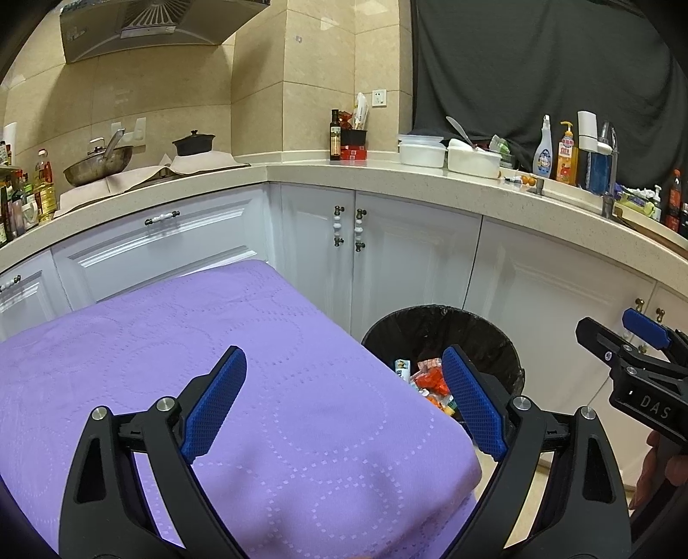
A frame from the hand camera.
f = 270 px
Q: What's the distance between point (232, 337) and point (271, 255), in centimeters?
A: 76.6 centimeters.
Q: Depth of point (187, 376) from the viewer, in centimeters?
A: 24.4 centimeters.
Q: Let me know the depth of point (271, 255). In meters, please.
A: 1.041 meters.
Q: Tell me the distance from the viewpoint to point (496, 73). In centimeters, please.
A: 72.1 centimeters.
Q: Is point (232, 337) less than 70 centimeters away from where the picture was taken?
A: Yes.
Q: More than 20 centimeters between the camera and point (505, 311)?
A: Yes.
